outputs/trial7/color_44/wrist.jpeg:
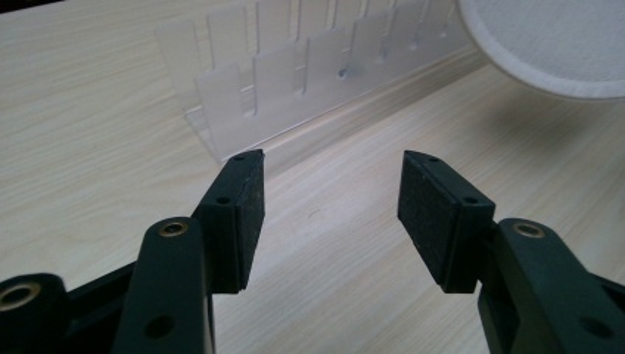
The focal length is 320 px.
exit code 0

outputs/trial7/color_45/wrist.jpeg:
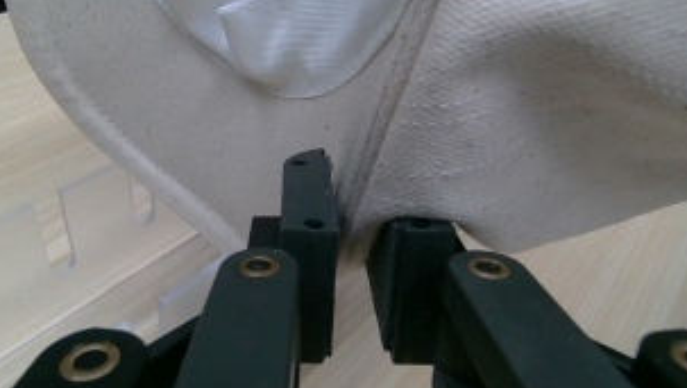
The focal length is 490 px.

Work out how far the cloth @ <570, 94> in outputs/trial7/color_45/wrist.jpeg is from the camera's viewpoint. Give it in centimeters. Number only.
7.8
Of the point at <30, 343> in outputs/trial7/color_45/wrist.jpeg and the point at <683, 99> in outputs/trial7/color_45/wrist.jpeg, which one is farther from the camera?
point at <30, 343> in outputs/trial7/color_45/wrist.jpeg
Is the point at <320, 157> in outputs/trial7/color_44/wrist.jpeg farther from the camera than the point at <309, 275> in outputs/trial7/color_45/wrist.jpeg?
Yes.
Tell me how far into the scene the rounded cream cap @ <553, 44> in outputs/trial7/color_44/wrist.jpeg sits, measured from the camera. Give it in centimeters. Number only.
19.2
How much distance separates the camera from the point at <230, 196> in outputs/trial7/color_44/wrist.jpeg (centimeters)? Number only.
7.9
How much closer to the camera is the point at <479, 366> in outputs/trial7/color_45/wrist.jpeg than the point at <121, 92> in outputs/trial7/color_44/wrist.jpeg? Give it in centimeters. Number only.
20.3
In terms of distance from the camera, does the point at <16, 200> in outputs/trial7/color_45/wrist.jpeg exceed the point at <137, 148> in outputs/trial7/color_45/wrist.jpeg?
Yes.
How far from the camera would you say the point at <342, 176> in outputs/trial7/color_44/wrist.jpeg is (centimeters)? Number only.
21.6
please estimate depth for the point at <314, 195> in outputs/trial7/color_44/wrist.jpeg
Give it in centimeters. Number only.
20.6
